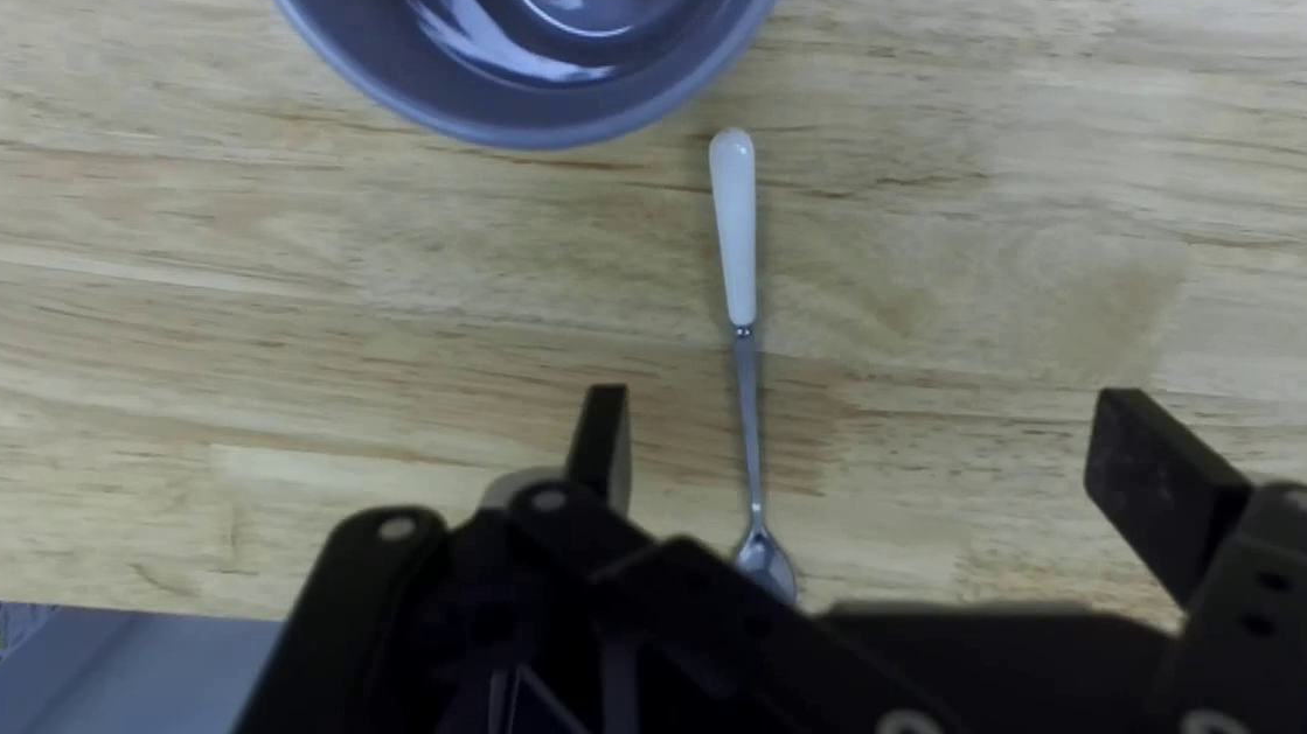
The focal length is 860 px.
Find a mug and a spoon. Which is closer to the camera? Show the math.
Mug: pixel (421, 88), depth: about 13.6 cm
Spoon: pixel (744, 343), depth: about 27.4 cm
Comparison: 13.6 < 27.4
Closer to the camera: mug
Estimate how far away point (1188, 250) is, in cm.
27.2
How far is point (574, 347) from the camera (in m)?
0.279
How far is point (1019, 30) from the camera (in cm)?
24.9
